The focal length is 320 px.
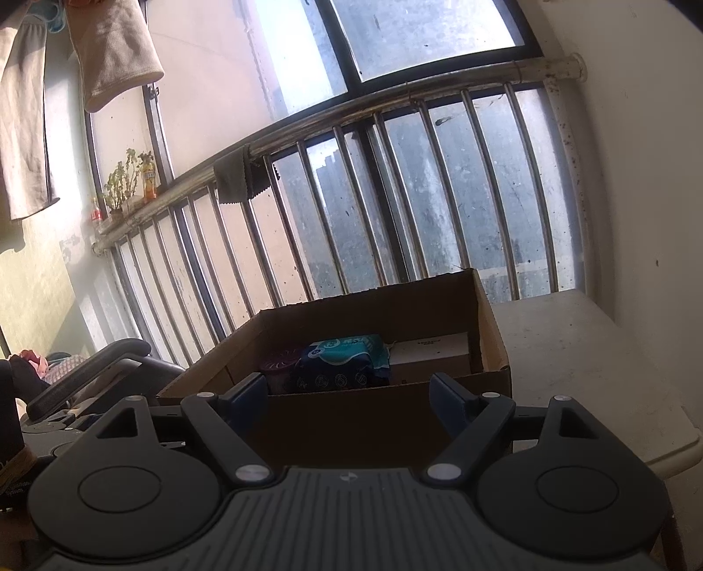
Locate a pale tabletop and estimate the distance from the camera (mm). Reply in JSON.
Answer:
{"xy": [571, 352], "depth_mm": 322}

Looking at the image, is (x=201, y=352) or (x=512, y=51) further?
(x=201, y=352)

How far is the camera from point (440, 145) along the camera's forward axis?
79.7cm

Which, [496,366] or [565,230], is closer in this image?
[496,366]

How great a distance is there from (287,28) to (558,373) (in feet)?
3.96

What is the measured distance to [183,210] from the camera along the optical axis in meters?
1.11

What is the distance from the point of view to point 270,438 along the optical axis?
0.25m

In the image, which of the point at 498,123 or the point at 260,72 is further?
the point at 260,72

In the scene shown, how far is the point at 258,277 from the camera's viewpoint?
42.30 inches

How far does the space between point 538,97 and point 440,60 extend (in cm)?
28.6

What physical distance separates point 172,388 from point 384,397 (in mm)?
212

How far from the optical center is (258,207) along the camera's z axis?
3.265 feet

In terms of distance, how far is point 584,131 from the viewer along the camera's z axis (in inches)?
24.07

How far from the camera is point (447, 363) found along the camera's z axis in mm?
342

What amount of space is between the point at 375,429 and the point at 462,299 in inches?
8.32

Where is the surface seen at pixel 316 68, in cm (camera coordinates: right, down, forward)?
(-10.5, -73.6, 84.6)

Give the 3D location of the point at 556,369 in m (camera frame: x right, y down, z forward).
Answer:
(0.229, 0.076, 0.306)

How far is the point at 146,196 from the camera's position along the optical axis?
111.6cm
